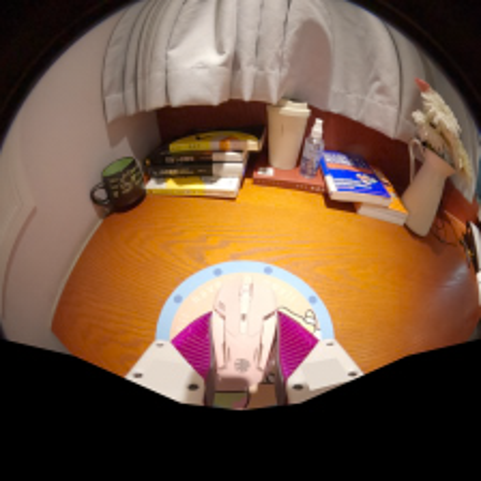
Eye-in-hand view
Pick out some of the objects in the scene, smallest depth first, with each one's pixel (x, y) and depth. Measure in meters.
1. round blue mouse pad: [196, 297], 0.234 m
2. white tumbler: [286, 119], 0.300 m
3. book: [396, 211], 0.303 m
4. black mug: [123, 181], 0.304 m
5. clear spray bottle: [314, 144], 0.319 m
6. book: [346, 177], 0.342 m
7. book: [239, 138], 0.360 m
8. book: [187, 185], 0.366 m
9. book: [162, 155], 0.374 m
10. book: [263, 172], 0.391 m

